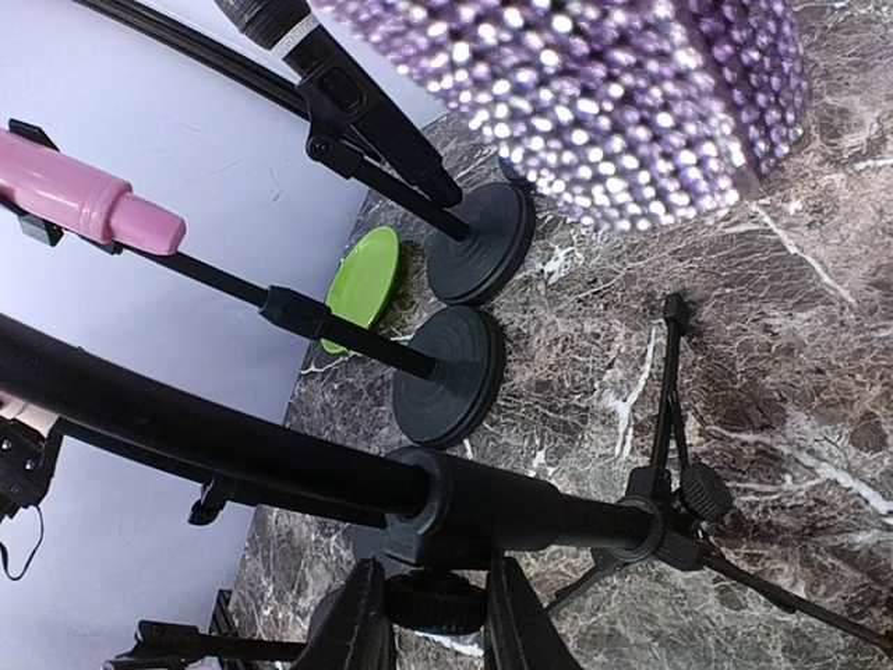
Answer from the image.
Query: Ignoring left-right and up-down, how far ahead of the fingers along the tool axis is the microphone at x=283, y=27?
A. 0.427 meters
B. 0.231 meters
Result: B
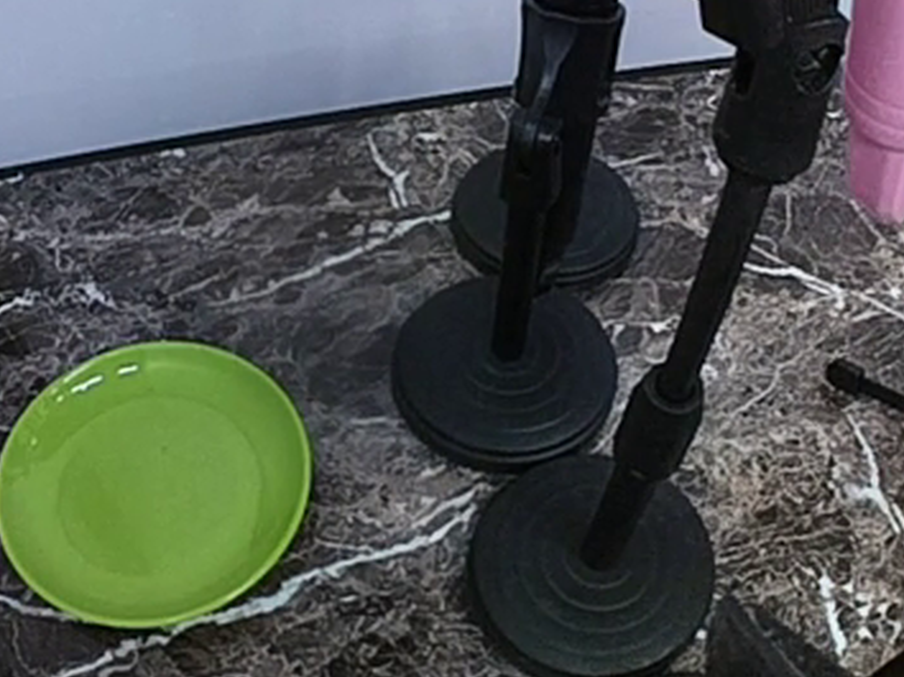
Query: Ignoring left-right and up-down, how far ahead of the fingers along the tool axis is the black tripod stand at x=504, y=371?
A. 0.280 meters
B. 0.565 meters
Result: A
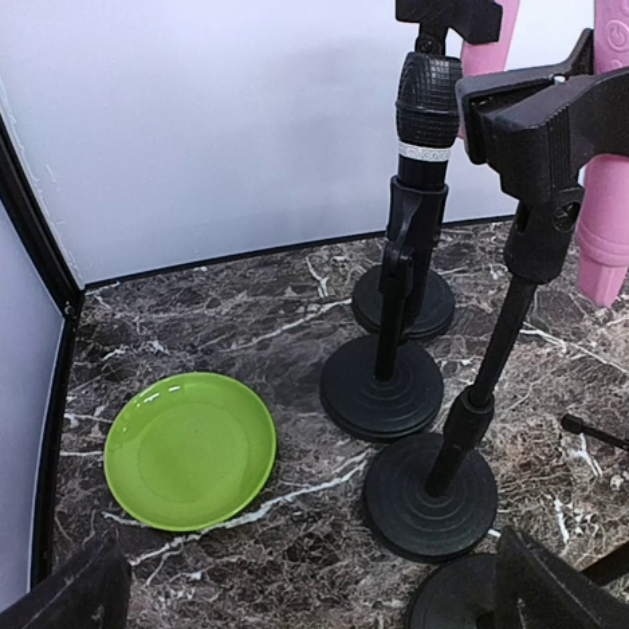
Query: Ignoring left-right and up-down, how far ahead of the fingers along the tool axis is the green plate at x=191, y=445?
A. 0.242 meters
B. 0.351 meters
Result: A
